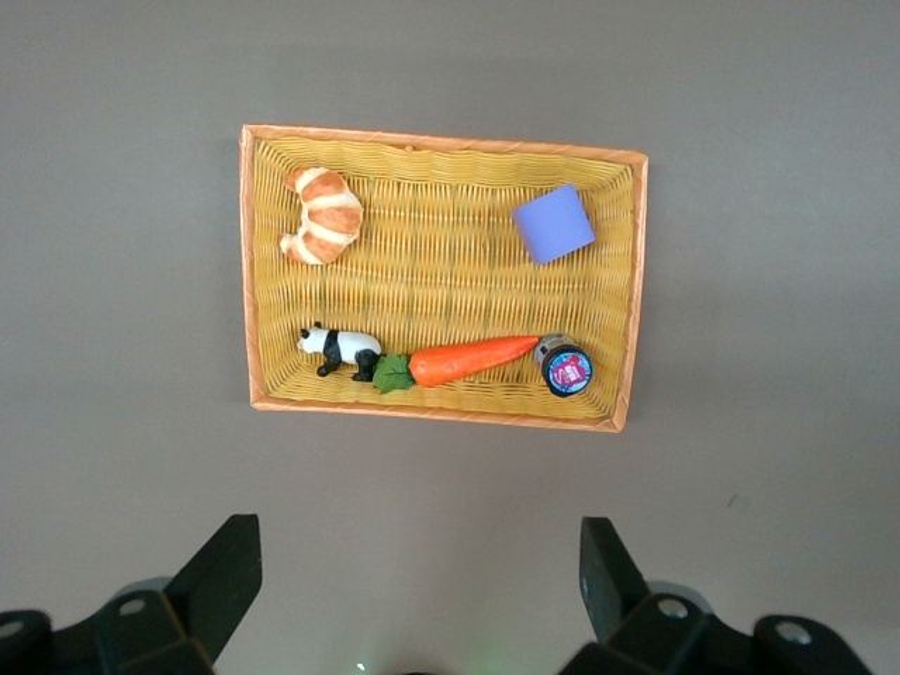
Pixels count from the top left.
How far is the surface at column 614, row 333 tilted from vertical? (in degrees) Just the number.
21
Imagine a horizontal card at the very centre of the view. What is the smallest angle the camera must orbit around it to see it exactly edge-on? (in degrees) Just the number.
80
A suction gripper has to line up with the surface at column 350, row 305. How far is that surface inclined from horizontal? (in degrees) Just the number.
0
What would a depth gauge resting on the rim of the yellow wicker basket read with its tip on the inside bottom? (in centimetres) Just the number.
6.3
